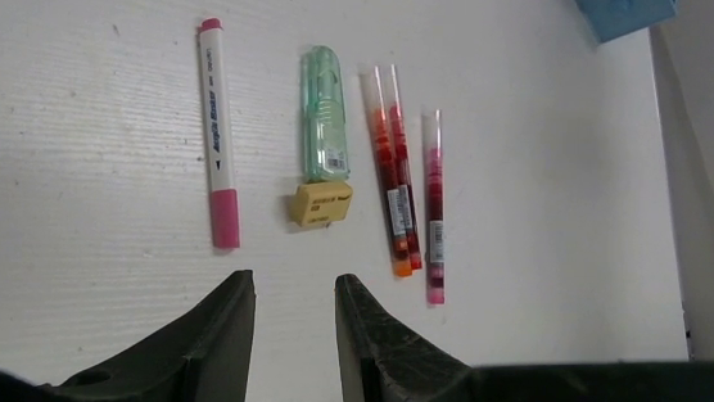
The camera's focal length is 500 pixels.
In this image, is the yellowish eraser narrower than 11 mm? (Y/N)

N

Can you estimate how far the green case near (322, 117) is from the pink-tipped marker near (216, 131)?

69 mm

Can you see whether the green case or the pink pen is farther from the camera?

The pink pen

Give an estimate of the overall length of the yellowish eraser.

36 mm

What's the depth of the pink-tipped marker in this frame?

258 mm

